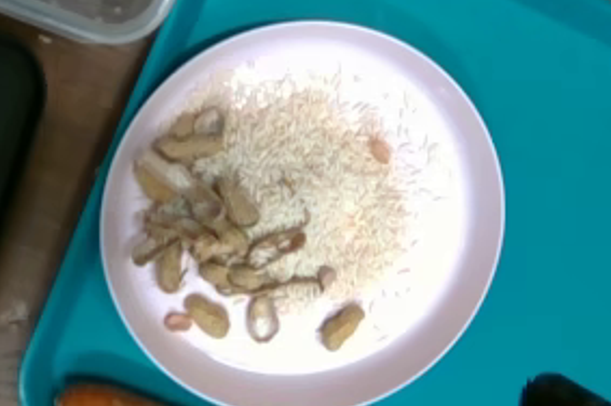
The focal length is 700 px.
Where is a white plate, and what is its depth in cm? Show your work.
Position in the image: (318, 385)
Edge pixels: (157, 364), (446, 76)
Apparent span = √((446 - 157)² + (364 - 76)²) = 408 px
Real span ≈ 18.6 cm
Distance = focal length · real span / apparent span = 700 · 18.6 / 408 = 31.9 cm
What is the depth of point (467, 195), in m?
0.334
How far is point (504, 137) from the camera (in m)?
0.342
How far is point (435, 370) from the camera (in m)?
0.359
